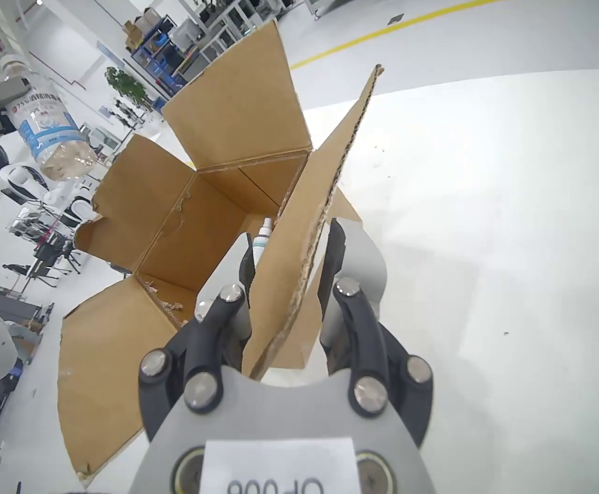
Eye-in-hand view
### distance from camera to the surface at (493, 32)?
Around 42.8 in

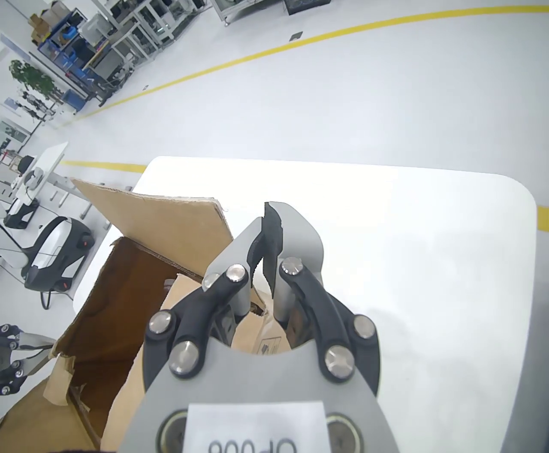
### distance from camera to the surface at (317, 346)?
Around 2.4 in

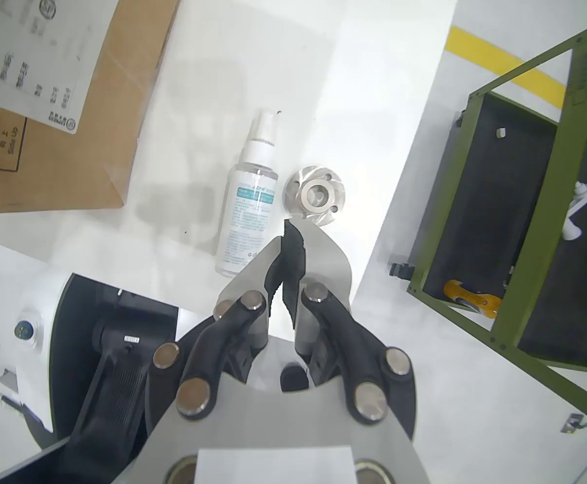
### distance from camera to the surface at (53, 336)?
Around 20.0 in

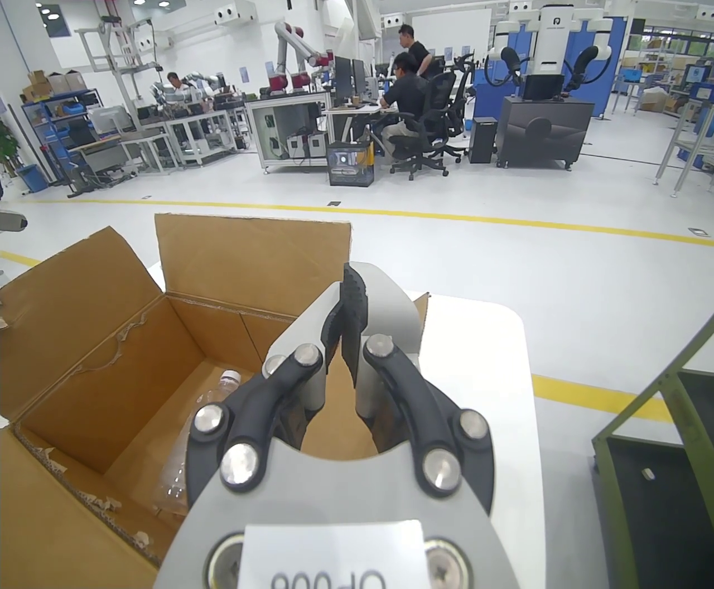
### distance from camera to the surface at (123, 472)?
Around 14.0 in

